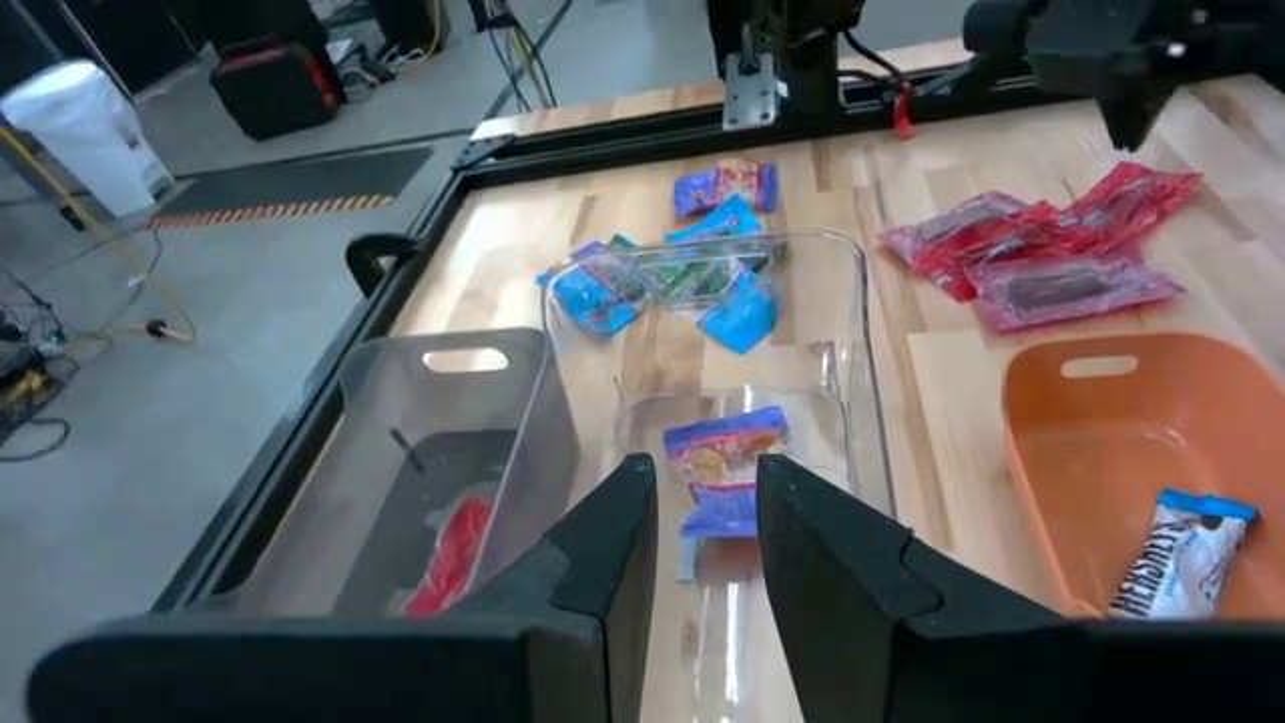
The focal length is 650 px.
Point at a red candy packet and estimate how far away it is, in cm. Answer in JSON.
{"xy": [1037, 292], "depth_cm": 40.9}
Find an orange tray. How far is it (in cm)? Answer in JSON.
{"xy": [1145, 412], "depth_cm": 32.3}
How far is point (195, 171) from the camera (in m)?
3.68
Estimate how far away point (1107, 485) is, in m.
0.31
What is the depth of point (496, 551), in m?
0.29
